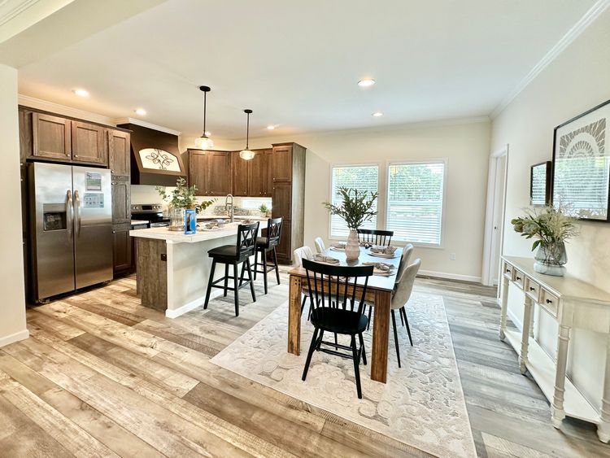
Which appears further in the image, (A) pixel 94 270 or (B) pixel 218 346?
(A) pixel 94 270

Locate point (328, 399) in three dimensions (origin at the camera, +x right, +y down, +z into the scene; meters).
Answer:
(0.17, 1.20, 1.96)

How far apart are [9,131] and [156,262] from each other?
174 cm

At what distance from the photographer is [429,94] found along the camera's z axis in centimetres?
365

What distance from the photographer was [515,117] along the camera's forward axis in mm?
3479

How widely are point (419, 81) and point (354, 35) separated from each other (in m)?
1.27

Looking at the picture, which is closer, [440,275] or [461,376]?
[461,376]

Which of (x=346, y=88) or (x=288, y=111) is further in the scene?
(x=288, y=111)

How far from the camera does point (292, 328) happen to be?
2490 mm

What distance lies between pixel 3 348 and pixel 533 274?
4502 mm

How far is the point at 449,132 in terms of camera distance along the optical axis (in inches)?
190

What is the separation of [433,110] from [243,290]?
13.1 feet

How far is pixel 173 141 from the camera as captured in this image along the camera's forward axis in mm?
6070

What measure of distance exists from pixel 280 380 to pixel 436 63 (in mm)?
3301

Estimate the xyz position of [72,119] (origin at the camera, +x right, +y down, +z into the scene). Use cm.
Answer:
(-316, -149, 378)

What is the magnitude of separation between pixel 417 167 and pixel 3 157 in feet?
17.8

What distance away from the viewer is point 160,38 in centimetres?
247

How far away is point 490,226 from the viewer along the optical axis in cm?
454

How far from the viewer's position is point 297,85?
345 centimetres

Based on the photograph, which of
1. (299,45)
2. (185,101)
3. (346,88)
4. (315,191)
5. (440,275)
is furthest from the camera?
(315,191)

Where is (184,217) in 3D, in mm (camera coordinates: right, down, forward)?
(-1473, -139, 3389)

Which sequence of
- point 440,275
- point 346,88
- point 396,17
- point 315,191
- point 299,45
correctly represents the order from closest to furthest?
point 396,17
point 299,45
point 346,88
point 440,275
point 315,191

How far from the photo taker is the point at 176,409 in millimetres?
1837
